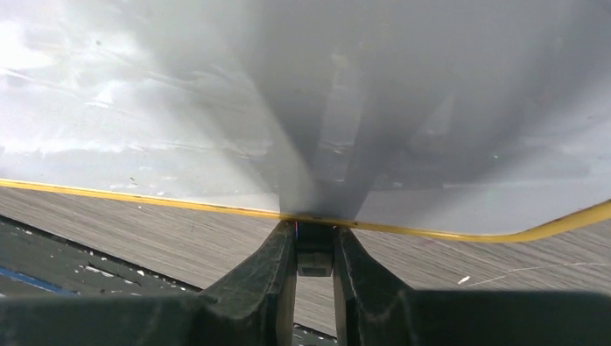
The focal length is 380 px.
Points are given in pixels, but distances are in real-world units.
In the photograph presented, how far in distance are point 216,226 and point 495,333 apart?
0.206 m

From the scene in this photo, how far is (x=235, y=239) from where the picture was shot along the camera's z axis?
0.228 meters

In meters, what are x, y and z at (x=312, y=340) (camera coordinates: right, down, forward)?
(0.006, 0.123, 0.274)

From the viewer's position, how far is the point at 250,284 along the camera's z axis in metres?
0.085

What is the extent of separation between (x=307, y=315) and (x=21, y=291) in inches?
9.25

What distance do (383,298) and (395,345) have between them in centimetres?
3.7

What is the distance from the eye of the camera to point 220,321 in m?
0.042

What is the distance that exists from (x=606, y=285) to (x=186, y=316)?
23.4 cm

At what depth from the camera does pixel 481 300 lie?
0.033 meters

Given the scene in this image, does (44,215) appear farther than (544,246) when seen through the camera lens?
Yes

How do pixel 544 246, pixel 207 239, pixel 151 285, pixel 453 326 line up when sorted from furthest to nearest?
1. pixel 151 285
2. pixel 207 239
3. pixel 544 246
4. pixel 453 326

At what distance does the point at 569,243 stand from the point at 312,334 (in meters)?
0.174

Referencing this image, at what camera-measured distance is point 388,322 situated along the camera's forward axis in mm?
41

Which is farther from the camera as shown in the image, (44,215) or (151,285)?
(151,285)

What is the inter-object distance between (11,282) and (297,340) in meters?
0.229

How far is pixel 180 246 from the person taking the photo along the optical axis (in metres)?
0.242

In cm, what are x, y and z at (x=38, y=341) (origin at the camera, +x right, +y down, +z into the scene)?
(-2.2, 1.4, 3.2)

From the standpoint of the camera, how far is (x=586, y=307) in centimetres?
3.2

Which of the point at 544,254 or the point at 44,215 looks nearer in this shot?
the point at 544,254

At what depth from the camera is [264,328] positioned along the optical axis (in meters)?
0.061

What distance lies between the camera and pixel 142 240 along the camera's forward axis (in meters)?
0.247

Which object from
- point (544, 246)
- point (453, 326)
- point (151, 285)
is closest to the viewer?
point (453, 326)

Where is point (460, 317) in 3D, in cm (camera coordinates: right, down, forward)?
(1.3, 1.3, 3.2)
